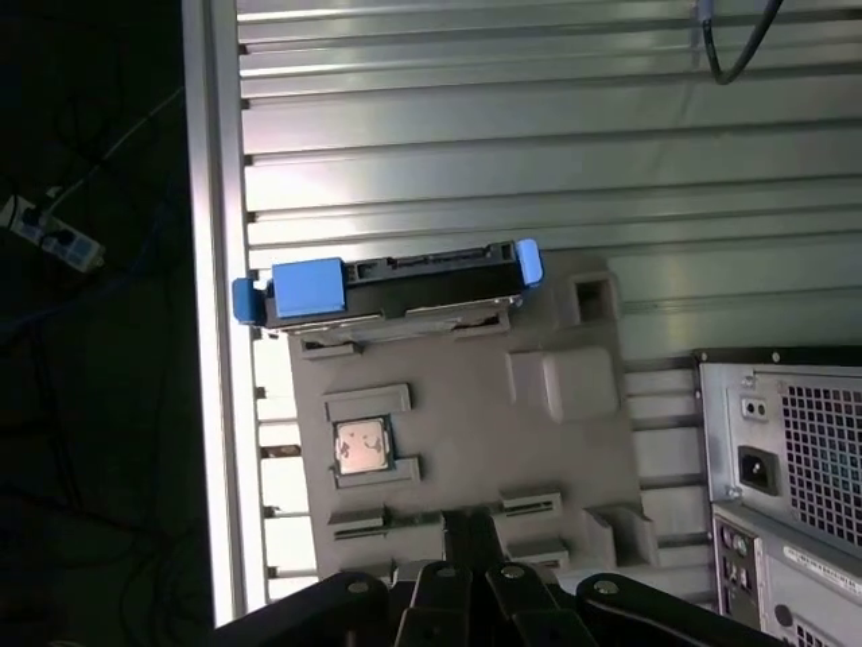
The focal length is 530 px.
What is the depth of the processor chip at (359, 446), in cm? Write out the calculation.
Actual size ≈ 3.3 cm
Opposite edges: (336, 449), (388, 443)
Apparent size = √((388 - 336)² + (449 - 443)²) = 52 px
Distance = focal length · actual size / apparent size = 530 · 3.3 / 52 = 33.6 cm
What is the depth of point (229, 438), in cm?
35.7
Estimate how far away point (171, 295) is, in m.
1.17
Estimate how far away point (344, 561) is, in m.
0.34
